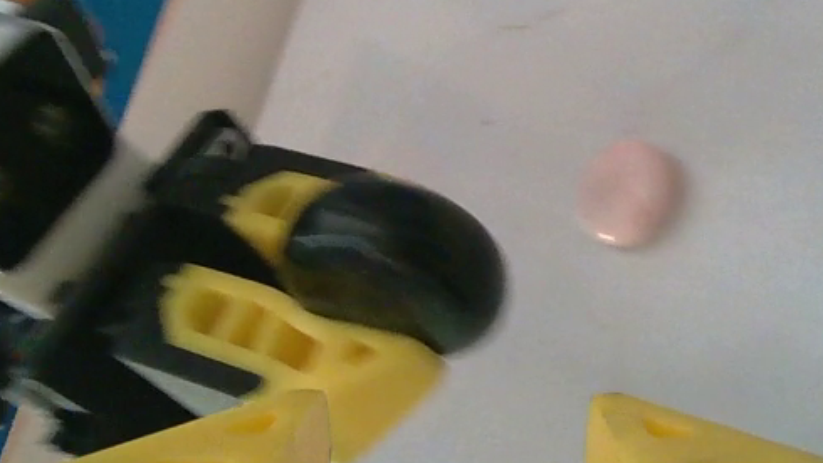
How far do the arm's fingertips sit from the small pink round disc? 21 centimeters
